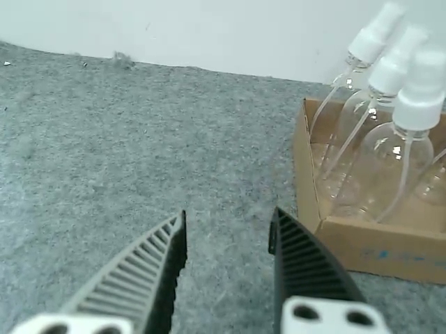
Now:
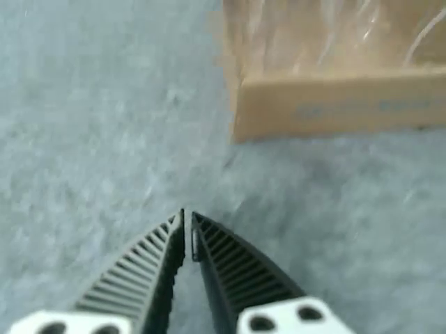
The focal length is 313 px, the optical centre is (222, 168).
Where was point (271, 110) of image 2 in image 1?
[337, 245]
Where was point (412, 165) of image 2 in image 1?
out of view
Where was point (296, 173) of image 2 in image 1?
hidden
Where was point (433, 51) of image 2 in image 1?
out of view
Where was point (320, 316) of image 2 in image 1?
on the gripper
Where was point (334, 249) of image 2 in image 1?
out of view
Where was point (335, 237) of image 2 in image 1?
out of view
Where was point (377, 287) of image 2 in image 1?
out of view
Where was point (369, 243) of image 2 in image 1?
out of view
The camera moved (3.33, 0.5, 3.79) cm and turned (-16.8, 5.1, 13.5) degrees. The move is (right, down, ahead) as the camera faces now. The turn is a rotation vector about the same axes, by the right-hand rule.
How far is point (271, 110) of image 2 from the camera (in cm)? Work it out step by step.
In image 1: (337, 245)
Lens distortion: small
Corrected for the turn = (337, 245) rotated by (16.8, -5.1, -13.5) degrees = (308, 127)
Parallax in x = 308 - 271 = 37 px
Pixels from centre = 308 - 222 = 86 px
Depth = (focal length * move right - pixels from centre * move ahead) / parallax = (313 * 3.33 - 86 * 3.79) / 37 = (1042.29 - 325.94) / 37 = 716.35 / 37 = 19.4 cm
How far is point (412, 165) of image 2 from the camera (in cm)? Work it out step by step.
In image 1: out of view, so can't triangulate
Depth: about 18.9 cm
